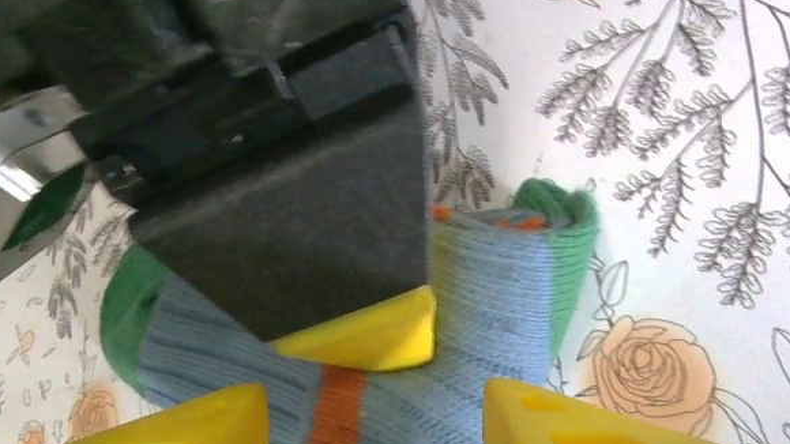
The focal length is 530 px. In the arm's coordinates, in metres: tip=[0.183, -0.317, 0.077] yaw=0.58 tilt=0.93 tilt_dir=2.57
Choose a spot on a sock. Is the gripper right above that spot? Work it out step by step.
Sock: pixel (493, 334)
Going straight down, the gripper lands at: (439, 408)
Error right in the picture ~ 0.013 m
Error up in the picture ~ 0.015 m
Picture right, in the arm's axes = (cos(yaw), sin(yaw)) = (cos(0.58), sin(0.58)) = (0.836, 0.548)
Picture up, in the arm's axes = (-sin(yaw), cos(yaw)) = (-0.548, 0.836)
Move = error right * picture right + error up * picture up = 0.013 * (0.836, 0.548) + 0.015 * (-0.548, 0.836) = (0.003, 0.020) m
New position = tip + move = (0.183, -0.317) + (0.003, 0.020) = (0.186, -0.297) m
Length of the move = sqrt(0.003**2 + 0.020**2) = 0.02022 m
Lined up (within 0.02 m)? 0.02022 >= 0.02, so no
